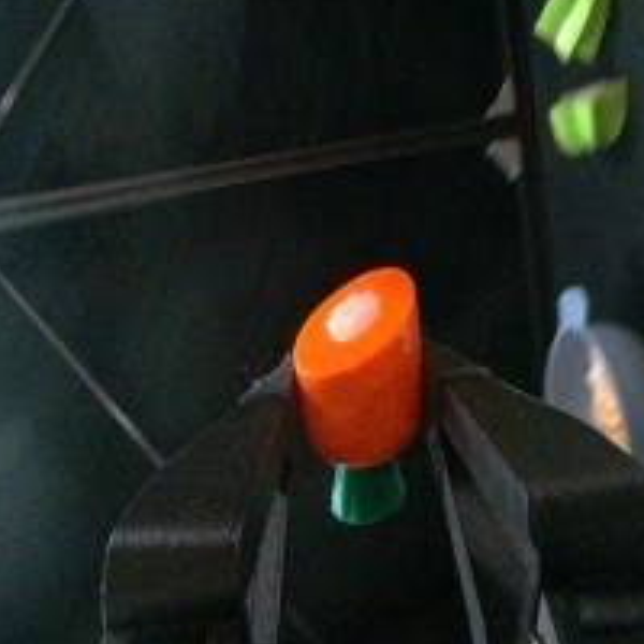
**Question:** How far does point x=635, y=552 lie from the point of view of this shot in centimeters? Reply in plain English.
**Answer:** From the viewpoint of this photo, point x=635, y=552 is 7.1 centimetres away.

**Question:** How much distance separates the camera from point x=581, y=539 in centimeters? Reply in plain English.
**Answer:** From where the picture was taken, point x=581, y=539 is about 7.1 centimetres away.

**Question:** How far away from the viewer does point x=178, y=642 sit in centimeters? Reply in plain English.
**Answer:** The distance between the camera and point x=178, y=642 comes out to 7.2 centimetres.

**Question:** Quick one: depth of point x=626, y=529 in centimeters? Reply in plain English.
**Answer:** The camera is separated from point x=626, y=529 by 7.1 centimetres.

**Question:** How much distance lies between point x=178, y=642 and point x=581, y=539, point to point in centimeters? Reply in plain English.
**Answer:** The vector from point x=178, y=642 to point x=581, y=539 has a length of 5.8 centimetres.

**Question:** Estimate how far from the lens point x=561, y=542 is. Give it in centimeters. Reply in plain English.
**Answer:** The distance between the camera and point x=561, y=542 comes out to 7.1 centimetres.

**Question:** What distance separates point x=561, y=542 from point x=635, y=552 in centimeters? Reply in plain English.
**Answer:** Straight-line distance, point x=561, y=542 to point x=635, y=552: 1.1 centimetres.

